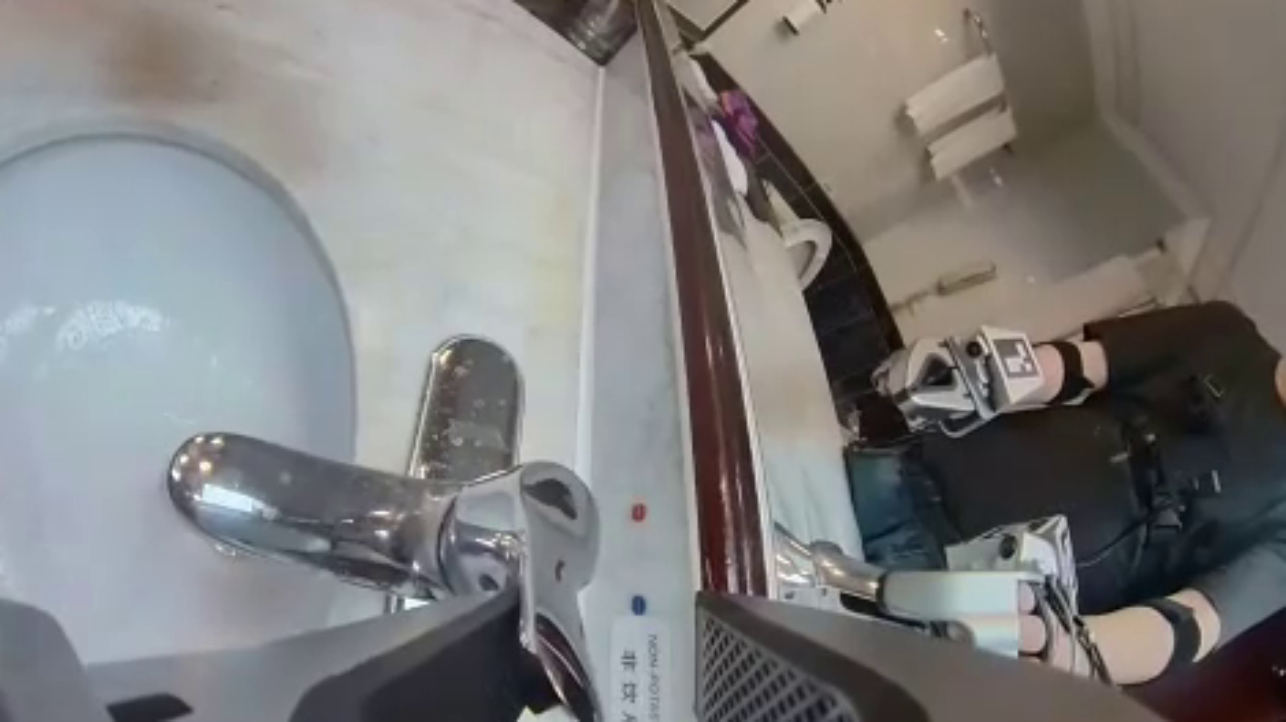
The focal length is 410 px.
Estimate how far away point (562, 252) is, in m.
0.369
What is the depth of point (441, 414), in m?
0.235
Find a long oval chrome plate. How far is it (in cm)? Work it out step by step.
Pixel: (463, 422)
Edges: (419, 405), (520, 414)
Size in pixels = √((520 - 419)² + (414 - 405)²) = 101 px
True size ≈ 6.4 cm
Distance from the camera = focal length × true size / size in pixels = 410 × 6.4 / 101 = 26.0 cm
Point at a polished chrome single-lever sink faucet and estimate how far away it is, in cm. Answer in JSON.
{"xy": [326, 515], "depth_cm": 11.0}
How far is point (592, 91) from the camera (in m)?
0.564
